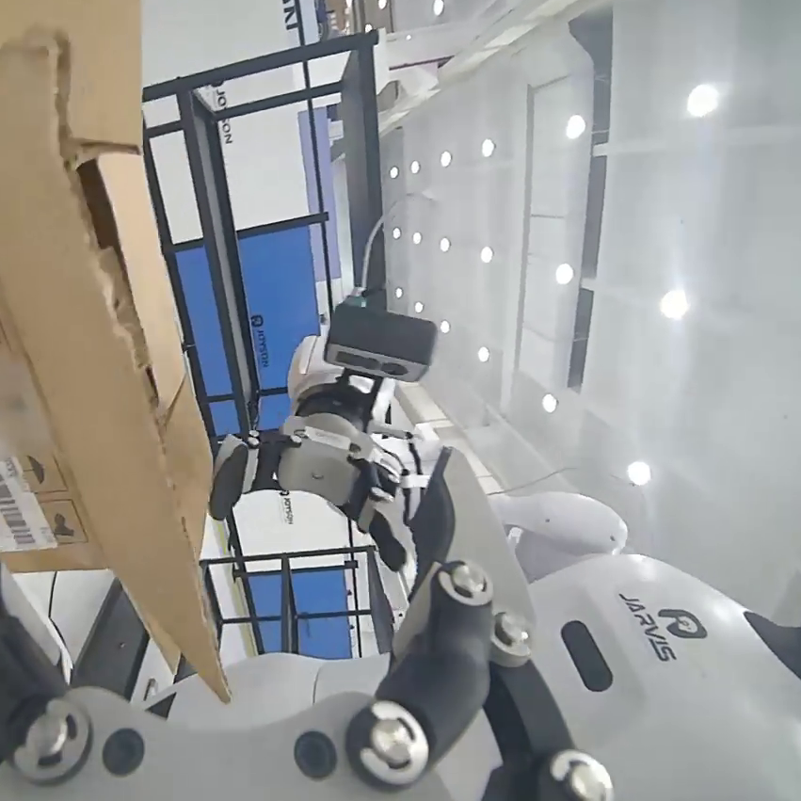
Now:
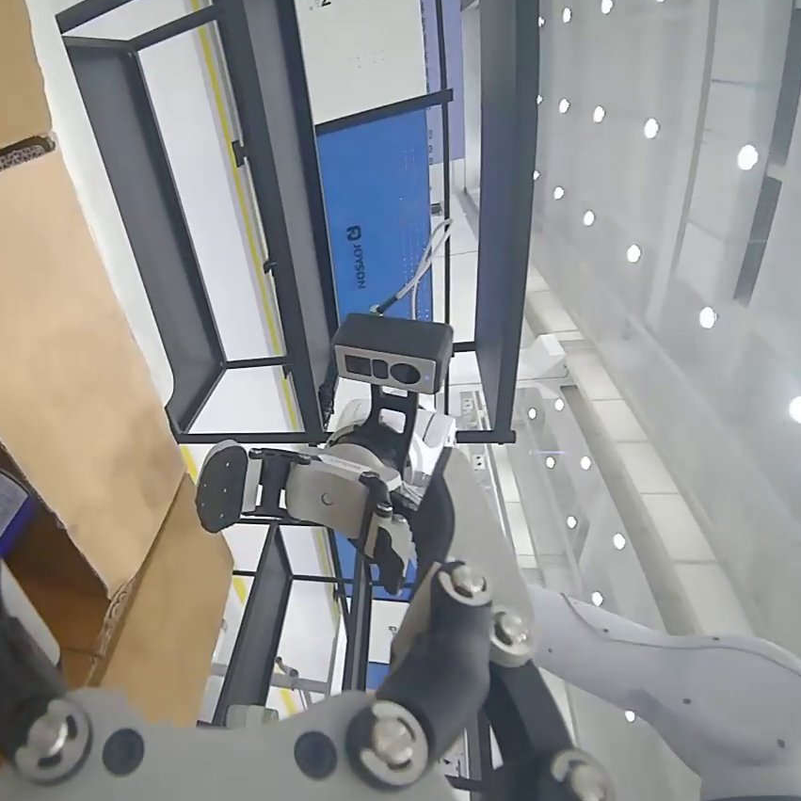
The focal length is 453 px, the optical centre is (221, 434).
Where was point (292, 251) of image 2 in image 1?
[227, 292]
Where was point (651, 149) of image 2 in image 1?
[489, 270]
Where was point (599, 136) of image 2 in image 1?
[446, 261]
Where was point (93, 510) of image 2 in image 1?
[151, 345]
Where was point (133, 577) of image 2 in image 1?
[165, 404]
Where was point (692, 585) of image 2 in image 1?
hidden
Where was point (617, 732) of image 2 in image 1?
hidden
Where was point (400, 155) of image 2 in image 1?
[295, 263]
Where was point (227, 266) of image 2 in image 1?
hidden
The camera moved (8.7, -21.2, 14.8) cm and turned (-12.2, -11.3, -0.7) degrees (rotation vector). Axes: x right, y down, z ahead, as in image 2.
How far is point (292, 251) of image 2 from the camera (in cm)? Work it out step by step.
In image 1: (227, 292)
Lens distortion: small
Corrected for the turn = (227, 292) rotated by (12.2, 11.3, 0.7) degrees = (326, 172)
Parallax in y = 172 - 251 = -79 px
Pixels from centre = 172 - 434 = -262 px
Depth = (focal length * move down - pixels from centre * move ahead) / parallax = (453 * (-21.2) - (-262) * 14.8) / (-79) = (-9603.6 - (-3877.6)) / (-79) = -5726 / (-79) = 72.5 cm
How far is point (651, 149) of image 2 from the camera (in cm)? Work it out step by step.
In image 1: (489, 270)
Lens distortion: too large to triangulate
Depth ≈ 366.0 cm
